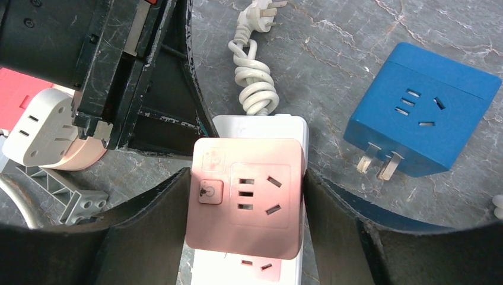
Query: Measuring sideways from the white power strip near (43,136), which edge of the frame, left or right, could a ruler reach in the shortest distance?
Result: left
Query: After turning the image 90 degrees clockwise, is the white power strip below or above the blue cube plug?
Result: above
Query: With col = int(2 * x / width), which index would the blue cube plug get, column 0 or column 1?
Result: column 1
